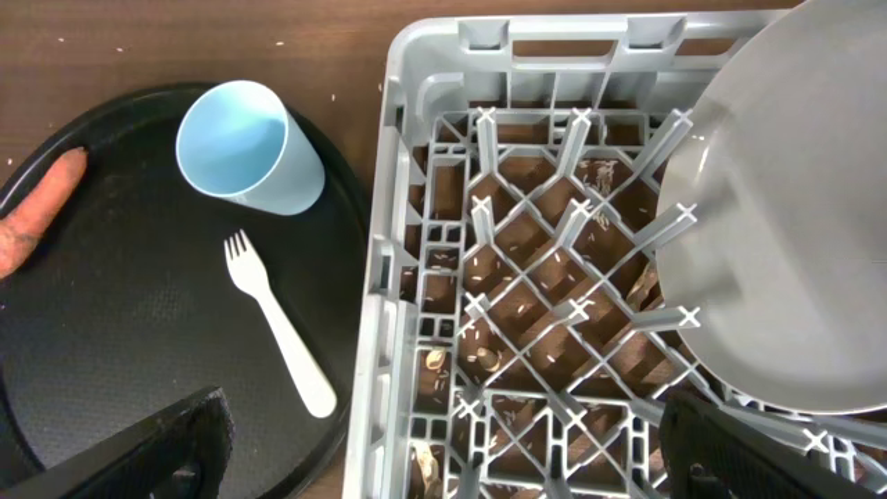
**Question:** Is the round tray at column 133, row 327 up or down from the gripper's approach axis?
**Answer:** down

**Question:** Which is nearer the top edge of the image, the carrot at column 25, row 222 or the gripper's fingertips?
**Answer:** The carrot at column 25, row 222

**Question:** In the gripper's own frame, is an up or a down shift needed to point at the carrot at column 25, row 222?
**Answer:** down

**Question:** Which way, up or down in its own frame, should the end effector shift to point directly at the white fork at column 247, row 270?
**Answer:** down

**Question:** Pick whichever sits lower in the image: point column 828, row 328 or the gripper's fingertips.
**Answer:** The gripper's fingertips

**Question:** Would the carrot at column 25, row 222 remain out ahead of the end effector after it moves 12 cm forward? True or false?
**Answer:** True

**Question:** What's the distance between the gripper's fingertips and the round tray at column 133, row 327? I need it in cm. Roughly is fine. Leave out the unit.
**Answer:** 36

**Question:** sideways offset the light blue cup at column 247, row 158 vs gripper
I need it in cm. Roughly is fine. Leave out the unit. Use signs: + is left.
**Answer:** 14

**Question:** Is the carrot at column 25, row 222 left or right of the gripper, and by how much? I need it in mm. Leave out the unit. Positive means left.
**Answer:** 342

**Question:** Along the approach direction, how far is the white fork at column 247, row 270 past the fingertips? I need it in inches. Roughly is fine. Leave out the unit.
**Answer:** 9

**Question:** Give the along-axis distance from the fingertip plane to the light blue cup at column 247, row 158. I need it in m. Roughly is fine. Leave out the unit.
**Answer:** 0.25

